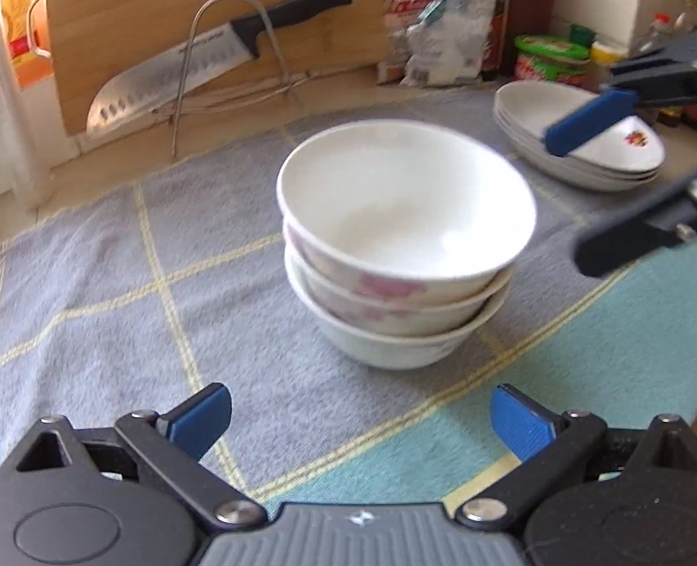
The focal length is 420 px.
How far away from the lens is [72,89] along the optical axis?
30.6cm

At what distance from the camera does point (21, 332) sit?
229 mm

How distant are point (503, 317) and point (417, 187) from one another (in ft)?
0.299

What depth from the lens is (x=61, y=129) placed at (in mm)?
374

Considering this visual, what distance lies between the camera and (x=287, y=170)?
177 millimetres

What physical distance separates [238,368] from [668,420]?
0.195 metres

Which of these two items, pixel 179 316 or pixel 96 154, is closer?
pixel 179 316

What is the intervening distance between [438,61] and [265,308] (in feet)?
1.305

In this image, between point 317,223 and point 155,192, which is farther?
point 155,192

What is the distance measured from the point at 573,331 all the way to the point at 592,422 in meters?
0.155

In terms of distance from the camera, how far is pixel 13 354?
215 mm

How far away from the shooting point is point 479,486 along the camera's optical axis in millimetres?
170

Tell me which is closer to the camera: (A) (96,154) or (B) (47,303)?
(B) (47,303)

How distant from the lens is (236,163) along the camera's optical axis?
0.358 meters

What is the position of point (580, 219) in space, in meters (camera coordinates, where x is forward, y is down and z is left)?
(0.301, -0.052, -0.187)

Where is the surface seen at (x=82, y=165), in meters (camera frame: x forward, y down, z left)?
(0.389, -0.132, 0.298)

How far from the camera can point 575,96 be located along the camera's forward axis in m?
0.386

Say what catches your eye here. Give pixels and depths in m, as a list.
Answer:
- grey checked cloth [85,294]: 0.250 m
